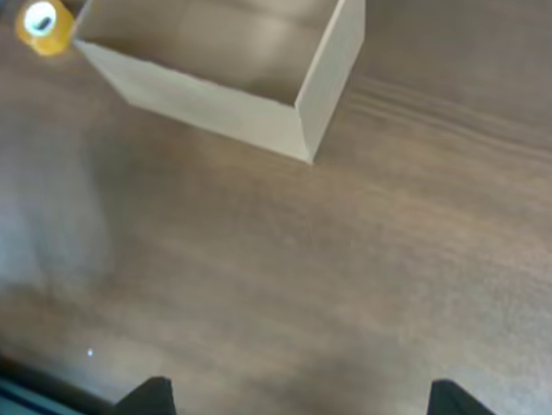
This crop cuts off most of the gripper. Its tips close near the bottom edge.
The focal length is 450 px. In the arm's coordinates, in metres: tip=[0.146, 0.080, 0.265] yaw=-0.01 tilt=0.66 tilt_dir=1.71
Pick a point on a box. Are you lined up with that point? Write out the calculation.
Box: at (228, 56)
Spot straight below the gripper: (344, 350)
Offset right in the picture ≈ -0.109 m
Offset up in the picture ≈ 0.278 m
Picture right, in the arm's axes = (cos(yaw), sin(yaw)) = (cos(-0.01), sin(-0.01)) = (1.000, -0.010)
Picture up, in the arm's axes = (-sin(yaw), cos(yaw)) = (0.010, 1.000)
Move = offset right · picture right + offset up · picture up = -0.109 · (1.000, -0.010) + 0.278 · (0.010, 1.000) = (-0.106, 0.279) m
Target = tip + move = (0.146, 0.080) + (-0.106, 0.279) = (0.040, 0.359) m
Distance to move = √((-0.106)² + 0.279²) = 0.298 m
Lined up (within 0.02 m)? 0.298 ≥ 0.02, so no
